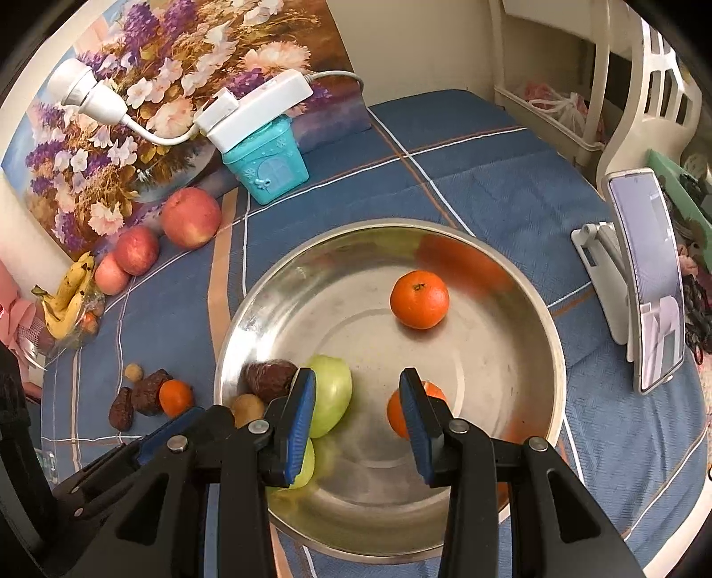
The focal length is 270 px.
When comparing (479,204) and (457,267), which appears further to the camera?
(479,204)

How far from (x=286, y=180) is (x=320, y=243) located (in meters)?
0.130

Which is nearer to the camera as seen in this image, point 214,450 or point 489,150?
point 214,450

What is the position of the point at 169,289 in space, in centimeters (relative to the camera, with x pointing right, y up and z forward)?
(-22.0, 1.8, 26.9)

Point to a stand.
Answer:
[645,284]

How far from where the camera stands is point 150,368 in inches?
9.15

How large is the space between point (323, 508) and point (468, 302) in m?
0.170

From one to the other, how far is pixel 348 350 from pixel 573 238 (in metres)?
0.215

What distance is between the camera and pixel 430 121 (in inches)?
11.43

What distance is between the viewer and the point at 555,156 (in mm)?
219

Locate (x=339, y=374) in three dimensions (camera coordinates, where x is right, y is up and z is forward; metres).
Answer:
(-0.009, -0.040, 0.154)

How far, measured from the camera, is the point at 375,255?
20.4 cm

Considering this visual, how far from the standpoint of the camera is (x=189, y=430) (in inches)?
4.11

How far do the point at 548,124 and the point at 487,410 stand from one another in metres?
0.392

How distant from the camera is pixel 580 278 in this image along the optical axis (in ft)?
0.533

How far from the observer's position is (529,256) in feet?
0.596

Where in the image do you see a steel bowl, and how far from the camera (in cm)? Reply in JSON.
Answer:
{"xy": [511, 311], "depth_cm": 15.5}

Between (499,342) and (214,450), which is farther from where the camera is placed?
(499,342)

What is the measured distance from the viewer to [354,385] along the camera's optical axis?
179mm
